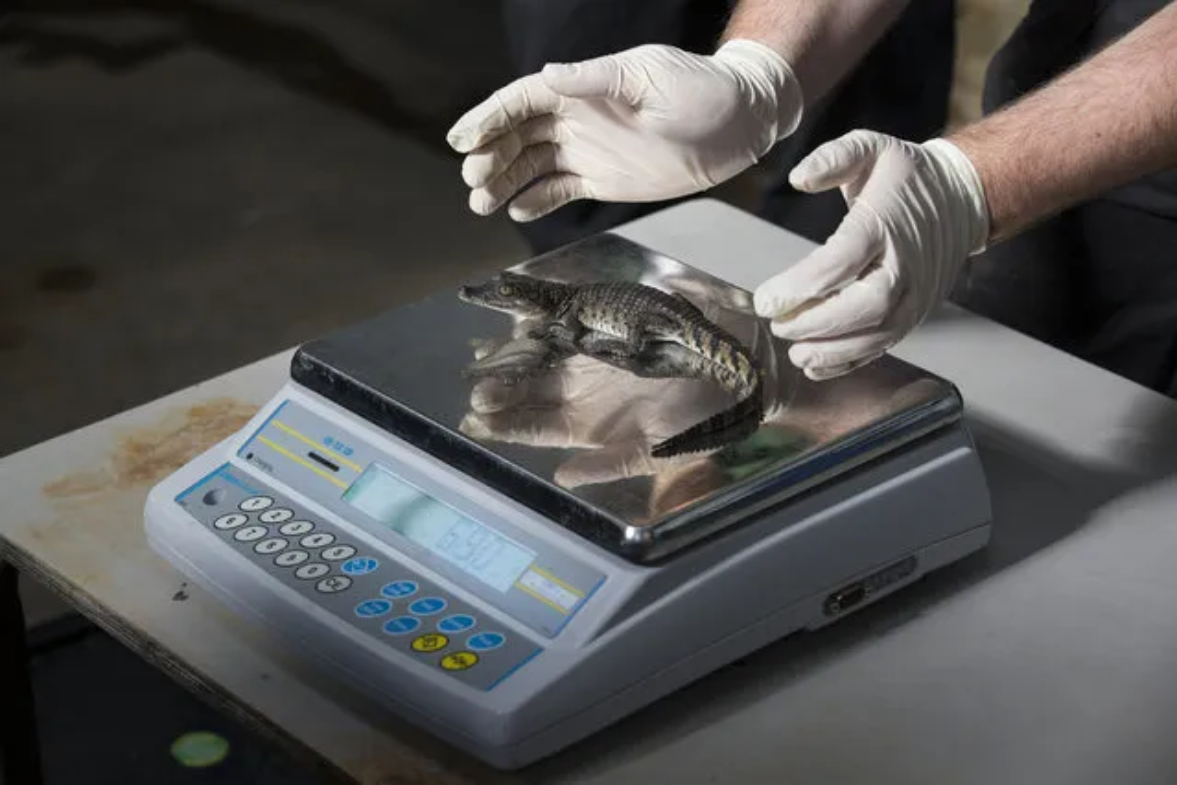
Query: What distance separates the digital display screen from the camera?
Result: Around 4.6 ft.
Query: Estimate the camera's range to the baby crocodile.
Result: Estimated at 4.9 ft.
Query: What's the range from the camera to the white latex glove at pixel [627, 126]?
Result: Around 5.2 ft.
Query: Measure the white latex glove at pixel [627, 126] to the digital display screen at pixel [439, 527], straight line.
Result: They're about 1.0 ft apart.
